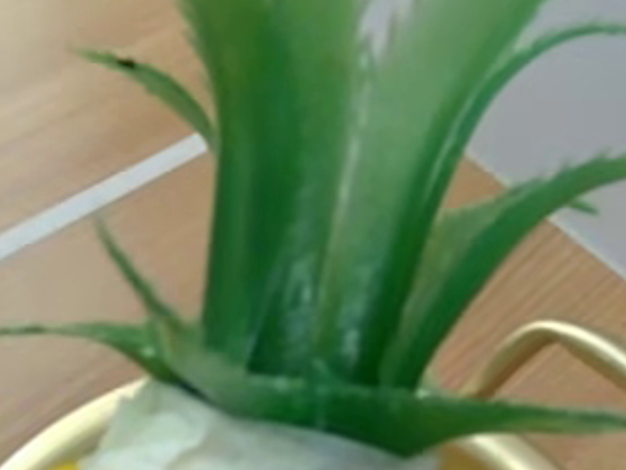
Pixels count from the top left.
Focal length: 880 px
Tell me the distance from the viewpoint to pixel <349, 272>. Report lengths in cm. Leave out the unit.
9.0
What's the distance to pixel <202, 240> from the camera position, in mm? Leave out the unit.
342
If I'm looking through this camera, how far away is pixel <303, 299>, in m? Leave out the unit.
0.091
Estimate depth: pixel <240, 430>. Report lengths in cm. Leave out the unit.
8.8
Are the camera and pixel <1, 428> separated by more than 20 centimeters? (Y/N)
Y.
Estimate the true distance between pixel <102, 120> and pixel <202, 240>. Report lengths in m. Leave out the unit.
0.083
